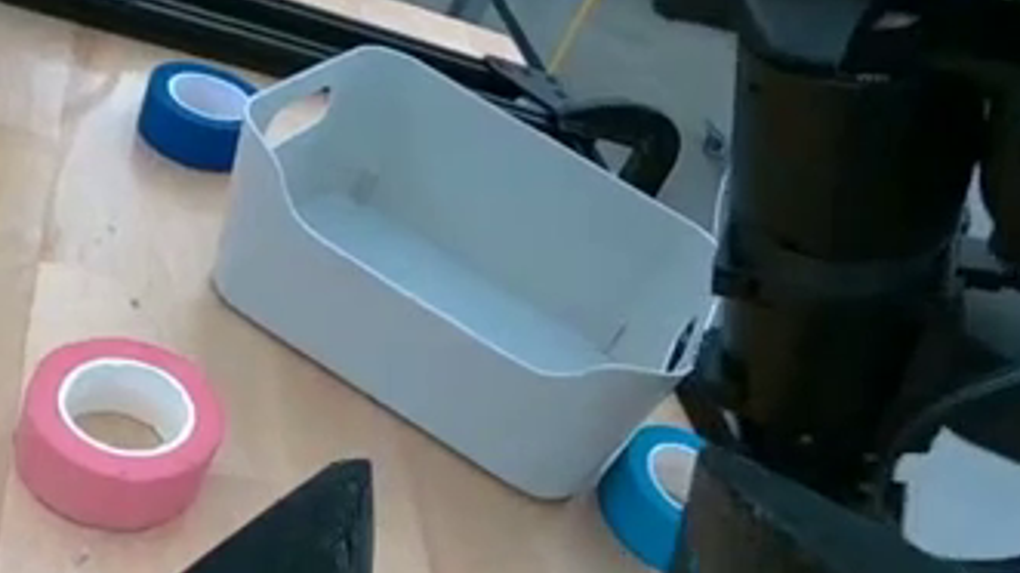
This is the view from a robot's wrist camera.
* **breadth of the pink tape roll at <115, 488>:** 2.3 in.
* **Euclidean the blue tape roll at <198, 97>–the pink tape roll at <115, 488>:** 9.6 in.
* **shallower of the blue tape roll at <198, 97> and the pink tape roll at <115, 488>:** The pink tape roll.
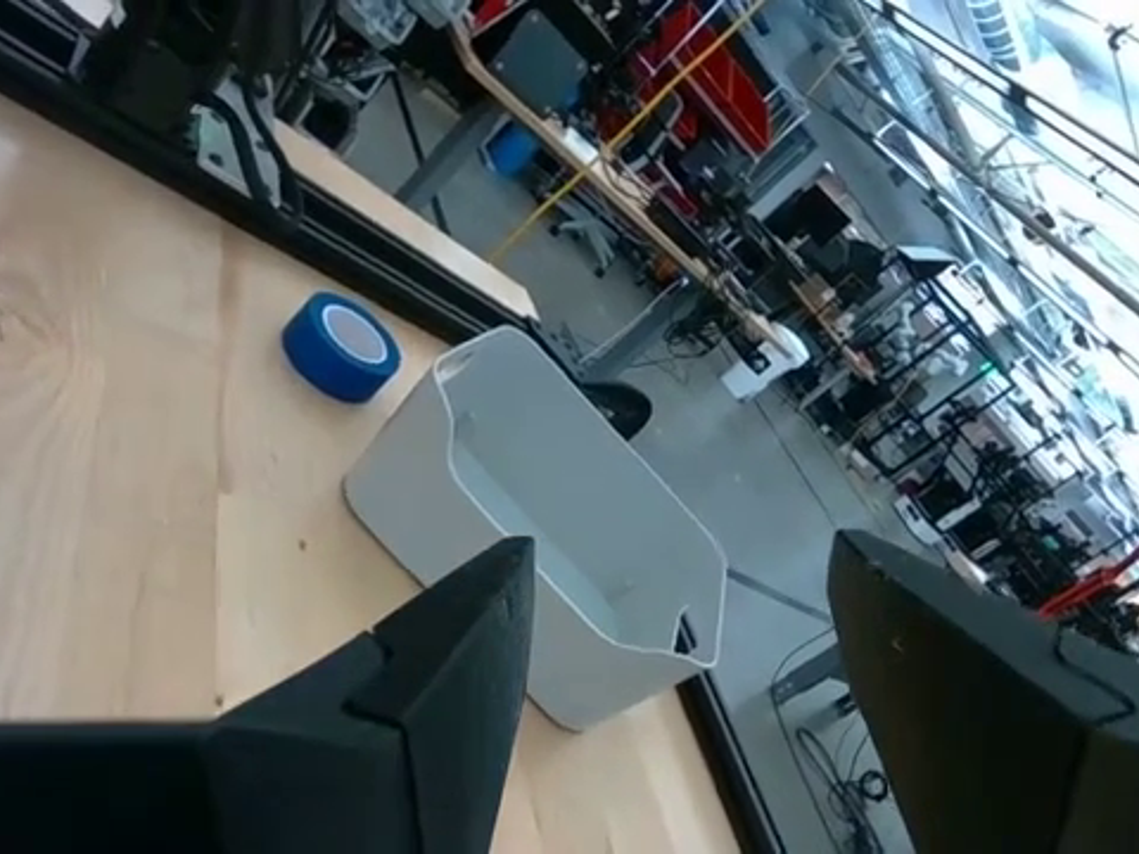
* **breadth of the blue roll at <335, 340>:** 2.3 in.
* **Euclidean the white bin at <494, 461>–the blue roll at <335, 340>:** 4.9 in.
* **shallower of the blue roll at <335, 340> and the white bin at <494, 461>:** The blue roll.
